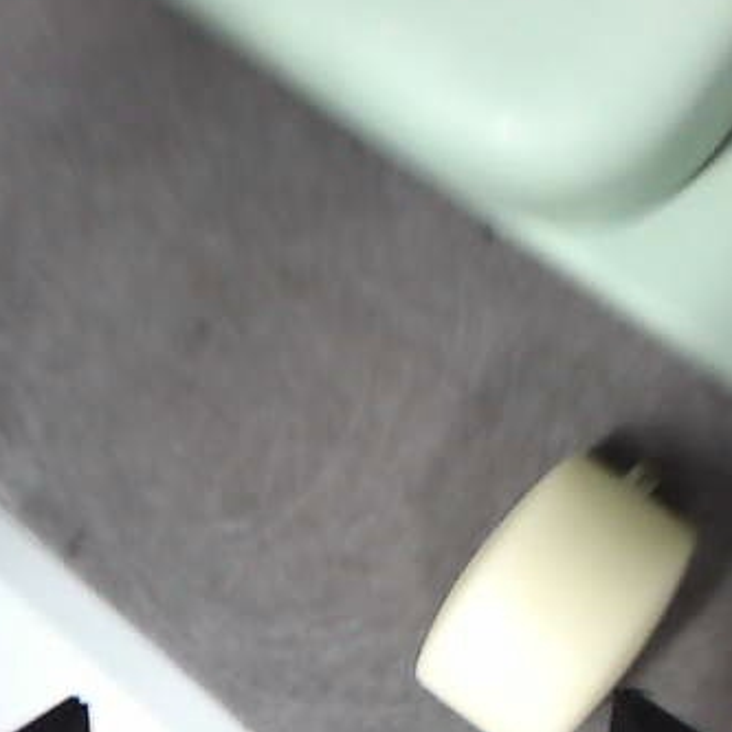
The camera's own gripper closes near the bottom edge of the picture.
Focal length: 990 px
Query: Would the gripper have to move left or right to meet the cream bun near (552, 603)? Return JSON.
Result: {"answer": "right"}
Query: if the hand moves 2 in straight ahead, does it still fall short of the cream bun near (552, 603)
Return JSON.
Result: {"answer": true}
